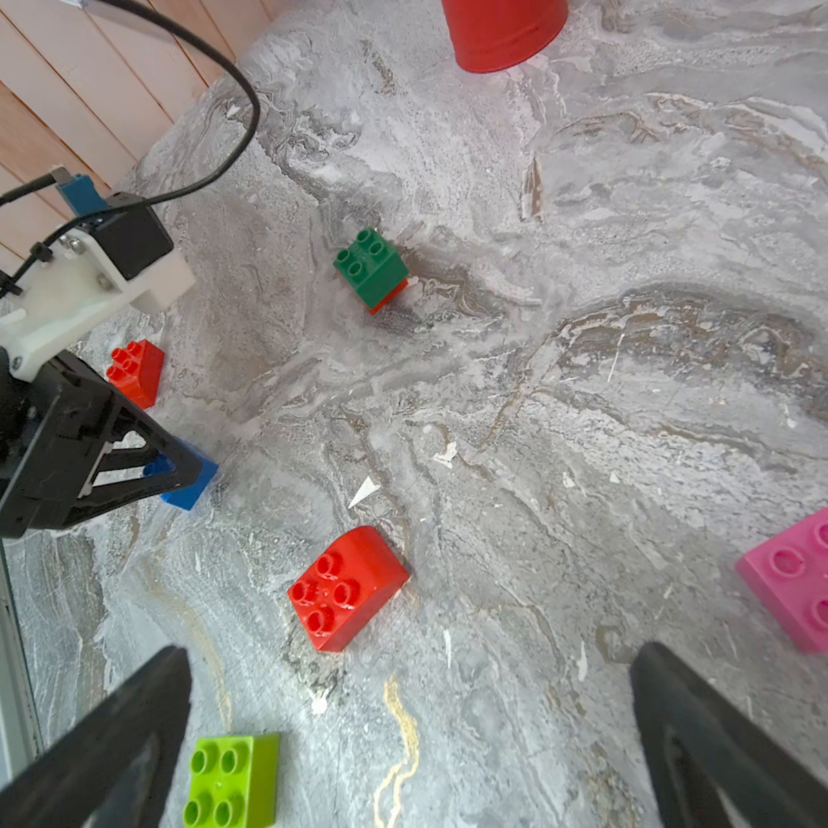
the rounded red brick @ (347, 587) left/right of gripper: left
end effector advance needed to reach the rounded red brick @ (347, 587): 92 millimetres
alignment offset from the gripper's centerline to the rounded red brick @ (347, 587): 32 millimetres to the left, 74 millimetres down
